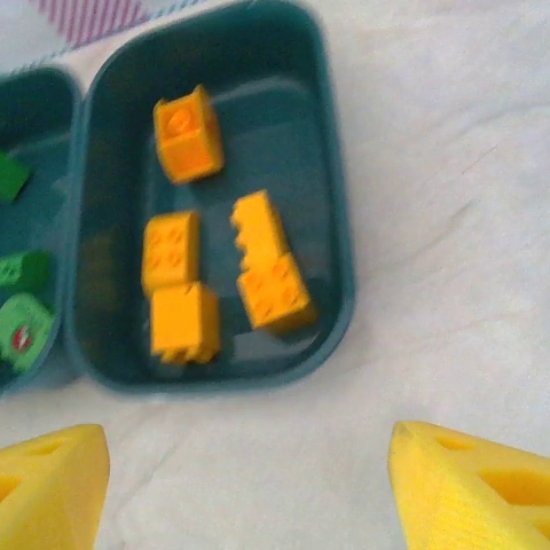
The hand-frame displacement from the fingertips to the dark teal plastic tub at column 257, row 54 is one centimetre right, seven centimetres up and twenty-eight centimetres forward.
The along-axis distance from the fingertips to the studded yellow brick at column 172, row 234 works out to twenty-two centimetres.
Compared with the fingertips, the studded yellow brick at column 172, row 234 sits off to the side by five centimetres left.
